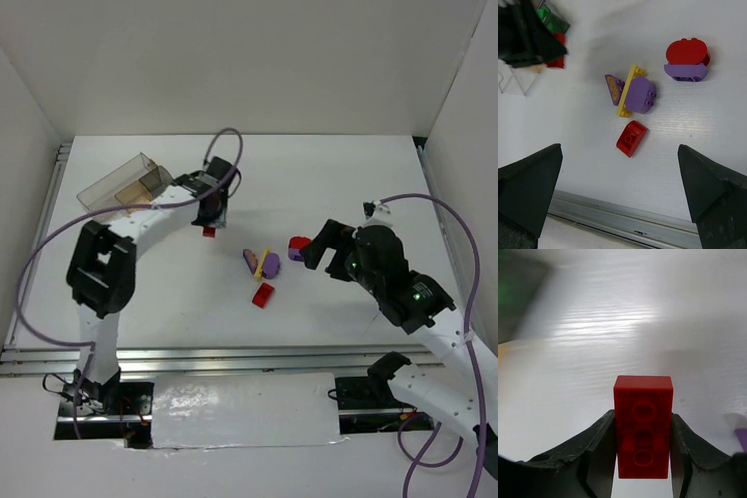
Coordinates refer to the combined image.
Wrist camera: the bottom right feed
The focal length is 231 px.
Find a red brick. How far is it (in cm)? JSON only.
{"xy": [643, 430], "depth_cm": 13.0}
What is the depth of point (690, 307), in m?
0.182
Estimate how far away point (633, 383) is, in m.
0.127
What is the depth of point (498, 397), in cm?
22.2
